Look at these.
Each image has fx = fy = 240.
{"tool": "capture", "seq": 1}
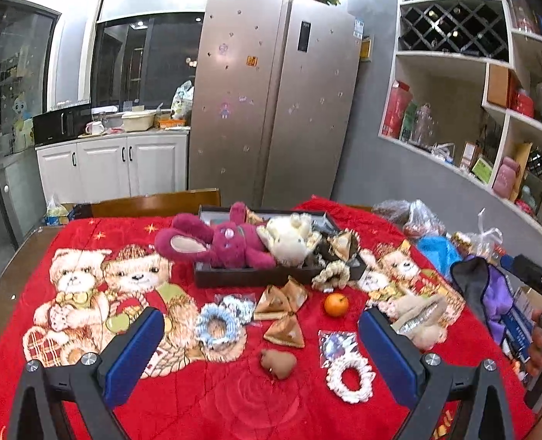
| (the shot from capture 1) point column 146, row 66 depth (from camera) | 59.3 in. |
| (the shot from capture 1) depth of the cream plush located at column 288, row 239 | 14.4 in. |
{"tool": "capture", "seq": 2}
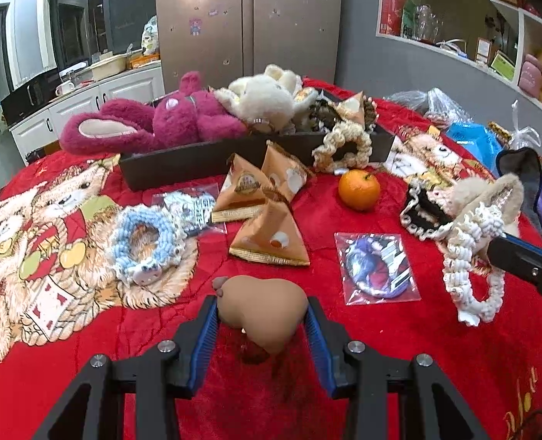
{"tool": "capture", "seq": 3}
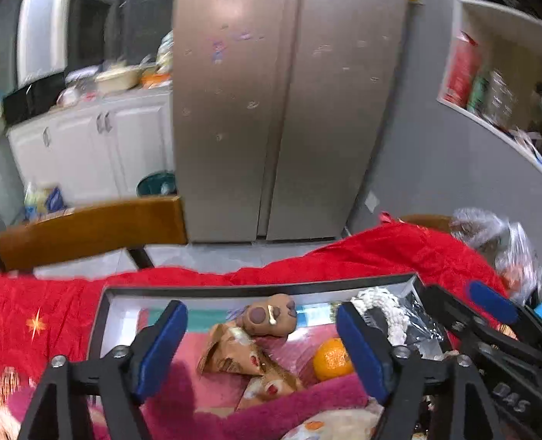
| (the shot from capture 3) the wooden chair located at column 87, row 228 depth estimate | 11.7 in. |
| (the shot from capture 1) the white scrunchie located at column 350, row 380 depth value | 9.7 in. |
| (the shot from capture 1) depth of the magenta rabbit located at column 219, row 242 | 15.1 in. |
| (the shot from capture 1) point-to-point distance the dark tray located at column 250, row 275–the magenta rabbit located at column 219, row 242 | 3.0 in. |
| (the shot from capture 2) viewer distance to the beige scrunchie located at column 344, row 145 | 9.5 in. |
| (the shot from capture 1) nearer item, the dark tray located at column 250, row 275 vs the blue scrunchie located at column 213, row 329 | The blue scrunchie. |
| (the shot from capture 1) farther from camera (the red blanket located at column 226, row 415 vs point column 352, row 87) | Point column 352, row 87. |
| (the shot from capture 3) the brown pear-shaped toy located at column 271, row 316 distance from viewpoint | 6.7 in. |
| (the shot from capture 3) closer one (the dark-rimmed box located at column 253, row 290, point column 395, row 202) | The dark-rimmed box located at column 253, row 290. |
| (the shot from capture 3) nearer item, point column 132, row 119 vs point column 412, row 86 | Point column 412, row 86. |
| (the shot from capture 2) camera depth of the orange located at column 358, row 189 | 7.8 in. |
